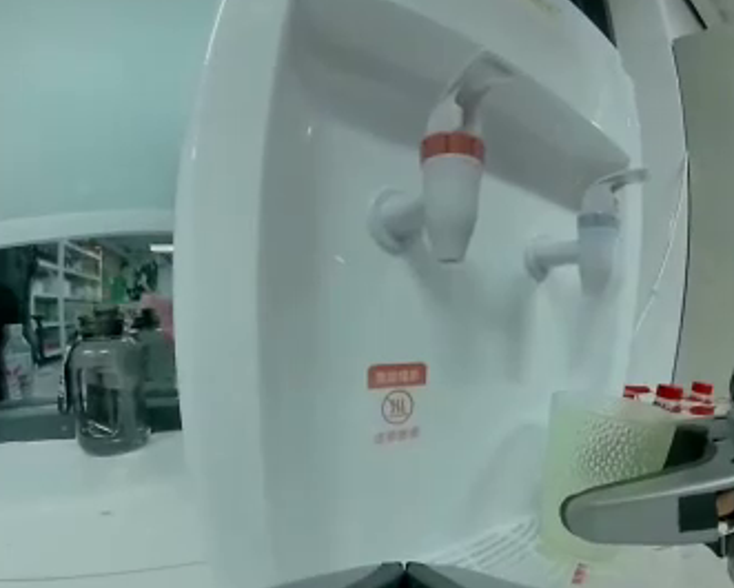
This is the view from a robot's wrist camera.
Q1. Looking at this photo, what's the depth of the cup seen at (606, 471)? I need it in centimetres.
A1. 13.4

Q2. Point (309, 120) or point (531, 211): which one is farther away from the camera?
A2. point (531, 211)

Q3. Depth estimate for point (582, 440), please. I need it in centimetres.
A3. 14.8

Q4. Which one is farther, camera-wise: point (315, 196) or point (149, 509)?
A4. point (149, 509)

